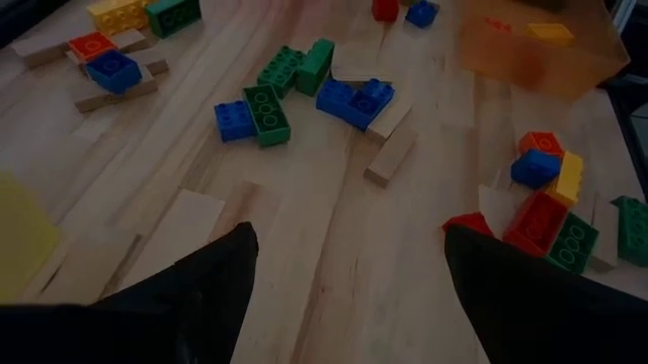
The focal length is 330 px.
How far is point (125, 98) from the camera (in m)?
0.331
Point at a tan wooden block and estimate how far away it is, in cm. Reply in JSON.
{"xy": [381, 170], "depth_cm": 31.6}
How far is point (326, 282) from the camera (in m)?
0.266
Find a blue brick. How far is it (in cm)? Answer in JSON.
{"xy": [537, 167], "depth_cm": 32.9}
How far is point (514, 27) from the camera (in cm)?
52.6
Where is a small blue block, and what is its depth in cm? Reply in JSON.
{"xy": [113, 70], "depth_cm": 30.4}
